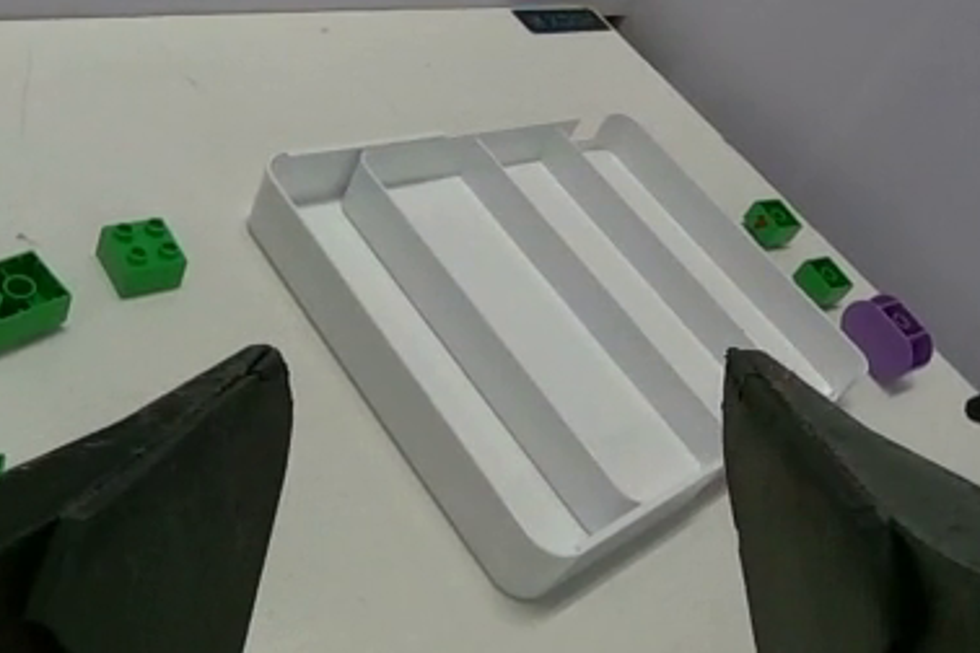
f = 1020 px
Side to side, the width of the green lego at (138, 252) is about 0.038 metres.
As for the green lego at (138, 252) and the white tray at (532, 296), the farther away is the white tray.
As the crow flies, the green lego at (138, 252) to the green brick at (773, 226) is 0.482 metres.
